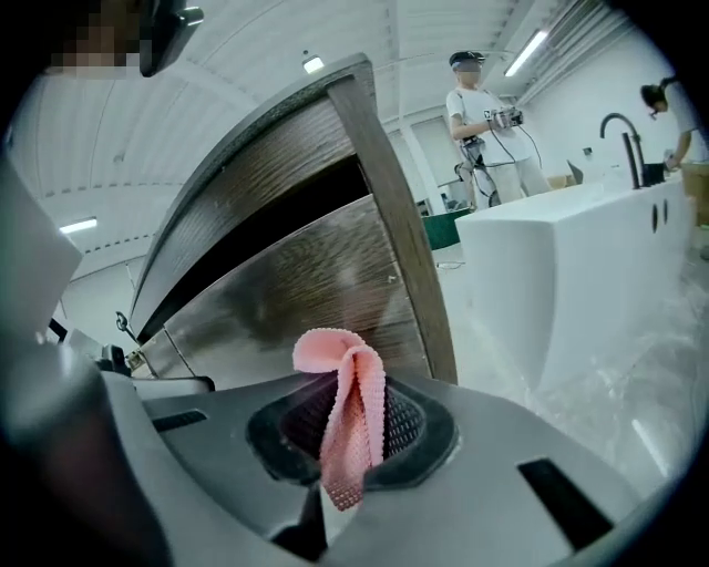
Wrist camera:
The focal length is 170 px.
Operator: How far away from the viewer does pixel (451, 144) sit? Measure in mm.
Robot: 2508
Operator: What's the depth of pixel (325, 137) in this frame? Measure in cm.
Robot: 7.5
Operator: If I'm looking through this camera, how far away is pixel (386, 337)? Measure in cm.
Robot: 10.6
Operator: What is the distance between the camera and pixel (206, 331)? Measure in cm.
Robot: 15.0
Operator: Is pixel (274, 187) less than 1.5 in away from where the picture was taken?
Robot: No
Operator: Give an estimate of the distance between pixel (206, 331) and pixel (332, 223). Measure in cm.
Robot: 19.2
